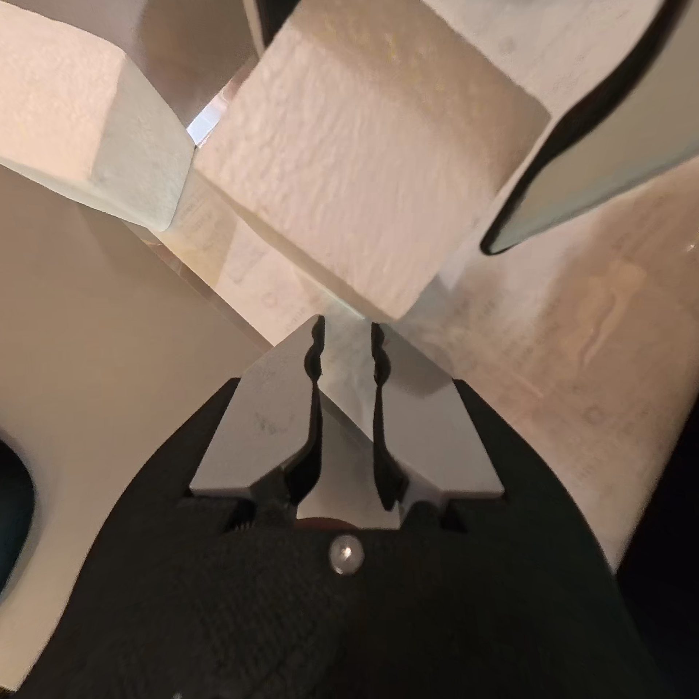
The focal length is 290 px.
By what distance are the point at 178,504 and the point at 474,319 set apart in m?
0.14

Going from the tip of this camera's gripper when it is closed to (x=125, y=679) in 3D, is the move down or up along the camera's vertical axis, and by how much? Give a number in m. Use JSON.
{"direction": "down", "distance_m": 0.058}

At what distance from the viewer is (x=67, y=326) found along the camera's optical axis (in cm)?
14.9

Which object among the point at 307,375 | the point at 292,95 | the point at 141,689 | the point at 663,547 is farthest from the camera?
the point at 663,547

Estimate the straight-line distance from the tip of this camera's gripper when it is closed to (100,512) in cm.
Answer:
16.5

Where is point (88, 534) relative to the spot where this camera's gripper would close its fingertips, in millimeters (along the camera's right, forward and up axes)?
(-137, 2, -113)

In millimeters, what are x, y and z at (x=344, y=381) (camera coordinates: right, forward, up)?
(-3, 155, -17)

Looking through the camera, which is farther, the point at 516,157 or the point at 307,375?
the point at 307,375

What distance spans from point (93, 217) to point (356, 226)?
6.32 inches

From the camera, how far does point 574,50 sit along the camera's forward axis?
0.483ft

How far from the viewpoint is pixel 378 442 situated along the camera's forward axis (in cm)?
7.4

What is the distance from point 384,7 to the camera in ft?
0.18

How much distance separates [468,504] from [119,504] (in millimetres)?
72

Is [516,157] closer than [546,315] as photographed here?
Yes

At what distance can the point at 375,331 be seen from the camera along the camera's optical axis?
0.12 metres

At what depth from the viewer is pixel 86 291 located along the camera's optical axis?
0.15m

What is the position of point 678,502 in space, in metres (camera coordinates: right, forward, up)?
(0.153, 0.136, -0.071)

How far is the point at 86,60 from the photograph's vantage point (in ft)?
0.32

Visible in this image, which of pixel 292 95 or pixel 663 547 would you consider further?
pixel 663 547

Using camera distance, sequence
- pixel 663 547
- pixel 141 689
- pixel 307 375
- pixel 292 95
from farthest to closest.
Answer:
pixel 663 547, pixel 307 375, pixel 292 95, pixel 141 689

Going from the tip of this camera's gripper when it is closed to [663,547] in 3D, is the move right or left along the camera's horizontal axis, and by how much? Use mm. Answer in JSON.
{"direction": "right", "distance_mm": 145}

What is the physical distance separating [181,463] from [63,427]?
0.14 meters

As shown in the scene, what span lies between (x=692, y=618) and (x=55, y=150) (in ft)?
0.99

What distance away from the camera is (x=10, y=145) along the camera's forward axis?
0.323ft

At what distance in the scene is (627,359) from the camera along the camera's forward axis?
0.14 meters

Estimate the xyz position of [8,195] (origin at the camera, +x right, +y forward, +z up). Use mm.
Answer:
(-169, 145, 76)

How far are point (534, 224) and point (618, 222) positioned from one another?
5.12 inches
